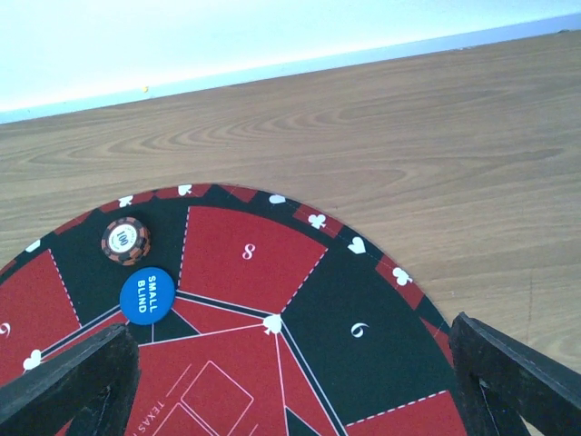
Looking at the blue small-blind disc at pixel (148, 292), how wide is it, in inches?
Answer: 1.9
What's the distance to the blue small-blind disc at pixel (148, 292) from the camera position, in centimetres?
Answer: 30.0
